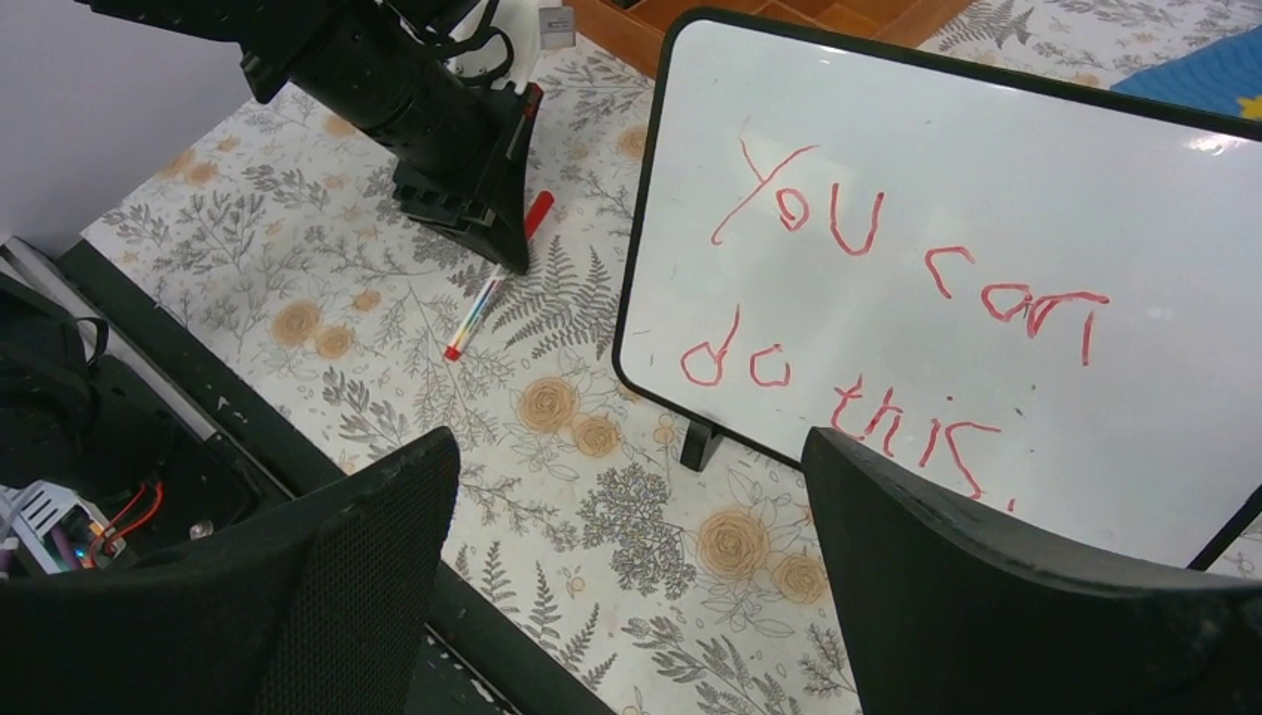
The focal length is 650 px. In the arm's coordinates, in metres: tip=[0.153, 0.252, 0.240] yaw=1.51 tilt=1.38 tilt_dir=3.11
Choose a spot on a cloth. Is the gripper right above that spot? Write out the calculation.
Cloth: pixel (432, 410)
Where the gripper would land: (700, 603)
Offset right in the picture ≈ -0.174 m
Offset up in the picture ≈ 0.126 m
Picture right, in the arm's axes = (cos(yaw), sin(yaw)) = (cos(1.51), sin(1.51)) = (0.061, 0.998)
Picture up, in the arm's axes = (-sin(yaw), cos(yaw)) = (-0.998, 0.061)
Move = offset right × picture right + offset up × picture up = -0.174 × (0.061, 0.998) + 0.126 × (-0.998, 0.061) = (-0.136, -0.166) m
Target = tip + move = (0.153, 0.252) + (-0.136, -0.166) = (0.017, 0.086) m
Length of the move = √((-0.136)² + (-0.166)²) = 0.215 m
Lined up (within 0.02 m)? 0.215 ≥ 0.02, so no
